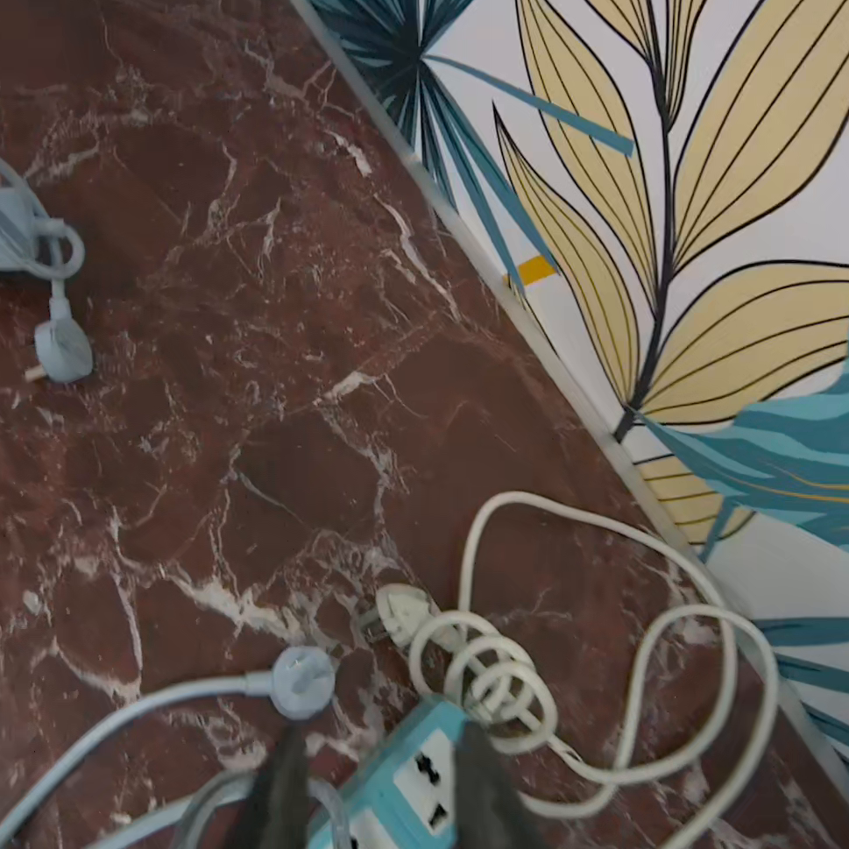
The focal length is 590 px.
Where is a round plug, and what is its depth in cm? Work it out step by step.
Position in the image: (300, 679)
Endpoints: (270, 679), (333, 687)
Size in pixels = sqrt((333 - 270)**2 + (687 - 679)**2) = 64 px
True size ~ 3.7 cm
Distance from the camera = focal length * true size / size in pixels = 590 * 3.7 / 64 = 34.1 cm
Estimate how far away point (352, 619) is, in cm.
37.4
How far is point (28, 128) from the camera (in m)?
0.449
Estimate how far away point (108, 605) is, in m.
0.341
